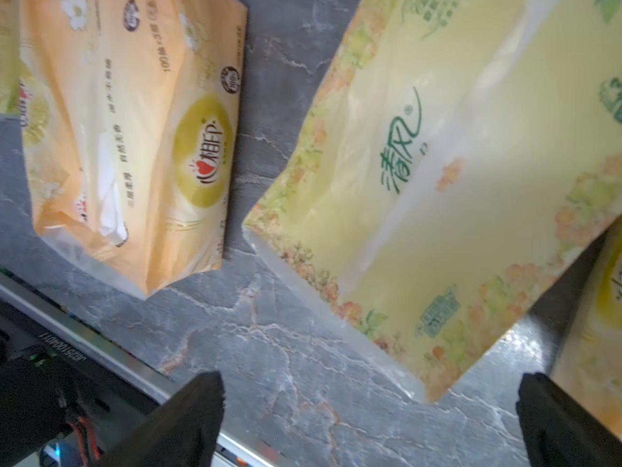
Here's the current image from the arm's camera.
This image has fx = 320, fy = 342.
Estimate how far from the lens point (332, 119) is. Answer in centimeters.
10.5 cm
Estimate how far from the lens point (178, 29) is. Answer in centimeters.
12.4 cm
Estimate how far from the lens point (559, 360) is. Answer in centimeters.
11.6 cm
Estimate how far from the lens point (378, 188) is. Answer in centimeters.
9.9 cm
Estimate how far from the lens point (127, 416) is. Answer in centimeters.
24.8 cm
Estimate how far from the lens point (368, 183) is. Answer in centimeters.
10.0 cm
